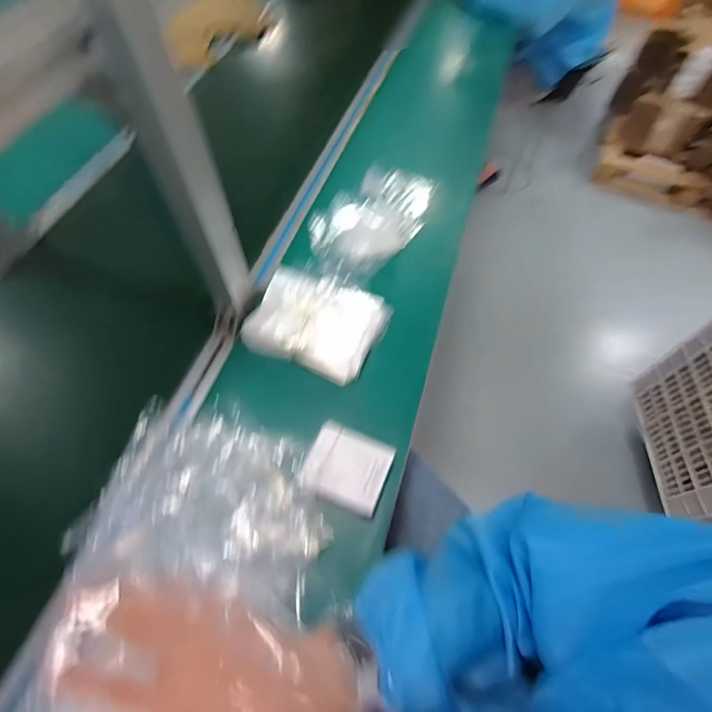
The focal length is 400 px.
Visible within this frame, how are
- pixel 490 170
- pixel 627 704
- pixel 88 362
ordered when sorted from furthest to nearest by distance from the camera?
pixel 490 170, pixel 88 362, pixel 627 704

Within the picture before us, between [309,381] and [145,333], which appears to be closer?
[309,381]

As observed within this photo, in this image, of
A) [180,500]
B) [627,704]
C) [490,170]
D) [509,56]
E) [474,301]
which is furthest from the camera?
[474,301]

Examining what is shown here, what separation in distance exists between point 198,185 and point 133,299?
0.563 meters

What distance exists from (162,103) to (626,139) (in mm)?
2579

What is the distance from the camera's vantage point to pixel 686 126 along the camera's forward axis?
208.4 centimetres

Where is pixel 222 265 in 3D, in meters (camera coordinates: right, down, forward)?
(-0.176, -0.119, 0.524)

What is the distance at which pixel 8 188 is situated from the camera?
0.669 metres

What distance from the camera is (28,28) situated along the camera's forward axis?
0.946ft

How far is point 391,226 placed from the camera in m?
0.738

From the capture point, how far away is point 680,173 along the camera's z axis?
2078 mm

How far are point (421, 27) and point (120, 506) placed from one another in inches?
65.90

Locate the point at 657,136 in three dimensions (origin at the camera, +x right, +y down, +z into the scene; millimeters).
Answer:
(1607, -1170, 2115)

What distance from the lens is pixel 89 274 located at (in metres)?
0.815

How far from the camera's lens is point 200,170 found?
0.422m

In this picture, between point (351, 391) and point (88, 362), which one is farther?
point (88, 362)

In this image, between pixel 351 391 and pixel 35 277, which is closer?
pixel 351 391

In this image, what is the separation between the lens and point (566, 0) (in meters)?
1.289

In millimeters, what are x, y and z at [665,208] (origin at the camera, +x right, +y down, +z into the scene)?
(1577, -751, 2017)

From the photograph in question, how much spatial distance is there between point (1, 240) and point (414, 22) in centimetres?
143.1

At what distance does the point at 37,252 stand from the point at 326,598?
0.779 meters

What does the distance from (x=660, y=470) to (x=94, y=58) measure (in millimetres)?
1492

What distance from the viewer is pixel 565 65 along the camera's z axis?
1.496 m
